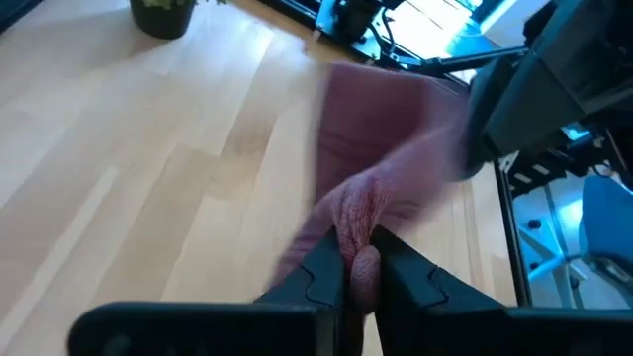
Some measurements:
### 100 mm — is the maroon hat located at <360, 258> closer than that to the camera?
Yes

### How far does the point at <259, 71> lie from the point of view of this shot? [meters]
Approx. 0.458 m

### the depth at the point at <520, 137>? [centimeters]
Approx. 13.1 cm

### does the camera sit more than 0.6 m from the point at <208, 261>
No

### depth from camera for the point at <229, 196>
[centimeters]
Approx. 35.2 cm

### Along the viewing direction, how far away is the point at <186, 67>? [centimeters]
Approx. 40.4 cm

